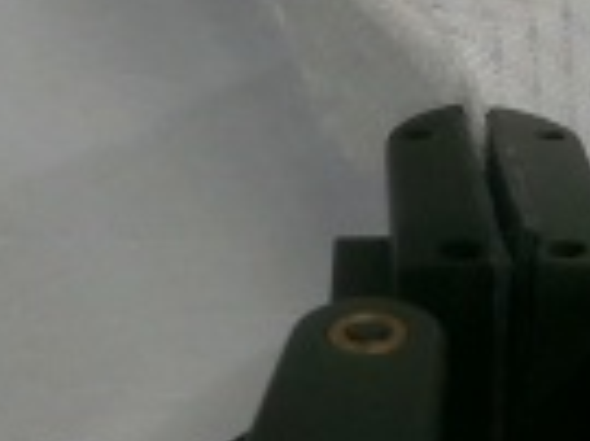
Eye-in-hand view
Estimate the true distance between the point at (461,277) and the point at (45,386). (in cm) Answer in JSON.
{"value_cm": 6.2}
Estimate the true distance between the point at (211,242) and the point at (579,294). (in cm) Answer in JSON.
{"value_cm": 6.4}
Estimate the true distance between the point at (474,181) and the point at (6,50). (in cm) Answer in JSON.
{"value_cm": 7.2}
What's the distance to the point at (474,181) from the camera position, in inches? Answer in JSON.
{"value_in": 3.8}
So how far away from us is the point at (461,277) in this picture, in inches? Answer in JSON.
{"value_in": 3.2}
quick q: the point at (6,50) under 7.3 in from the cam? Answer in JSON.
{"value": true}
